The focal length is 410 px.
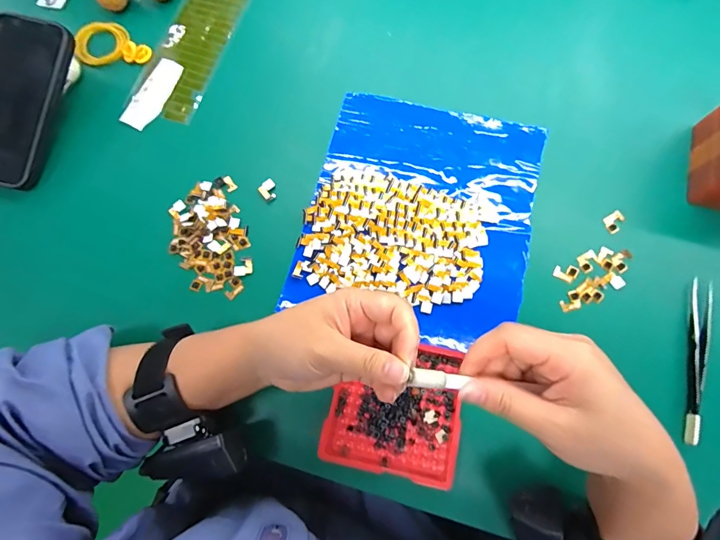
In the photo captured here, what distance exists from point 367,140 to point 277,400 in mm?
248

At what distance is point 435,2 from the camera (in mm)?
450

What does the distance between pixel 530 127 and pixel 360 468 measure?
0.33 meters

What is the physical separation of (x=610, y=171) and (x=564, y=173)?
4.0 cm

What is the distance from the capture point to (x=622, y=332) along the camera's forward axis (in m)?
0.33

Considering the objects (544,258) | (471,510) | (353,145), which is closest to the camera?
(471,510)

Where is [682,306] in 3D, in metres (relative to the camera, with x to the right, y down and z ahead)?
(0.264, 0.030, 0.337)

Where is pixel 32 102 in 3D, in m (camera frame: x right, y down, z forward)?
(-0.300, -0.154, 0.377)

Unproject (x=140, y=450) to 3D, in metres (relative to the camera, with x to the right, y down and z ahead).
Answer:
(-0.151, 0.124, 0.284)

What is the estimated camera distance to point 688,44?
0.41 meters

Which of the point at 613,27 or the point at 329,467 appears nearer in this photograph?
the point at 329,467

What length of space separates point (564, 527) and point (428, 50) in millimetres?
433

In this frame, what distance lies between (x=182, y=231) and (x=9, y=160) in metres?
0.17

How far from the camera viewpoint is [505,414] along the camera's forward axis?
23.1cm

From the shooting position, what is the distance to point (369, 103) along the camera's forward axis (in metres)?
0.40

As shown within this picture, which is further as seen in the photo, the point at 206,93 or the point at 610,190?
the point at 206,93

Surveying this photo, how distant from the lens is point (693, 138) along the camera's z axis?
37.3 centimetres

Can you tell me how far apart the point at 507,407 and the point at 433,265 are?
14.7 cm

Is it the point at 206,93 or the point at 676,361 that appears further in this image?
the point at 206,93

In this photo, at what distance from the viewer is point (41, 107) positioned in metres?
0.38

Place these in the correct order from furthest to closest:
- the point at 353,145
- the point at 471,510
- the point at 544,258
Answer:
the point at 353,145
the point at 544,258
the point at 471,510

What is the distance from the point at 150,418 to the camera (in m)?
0.27

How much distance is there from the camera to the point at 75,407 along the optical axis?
0.26m
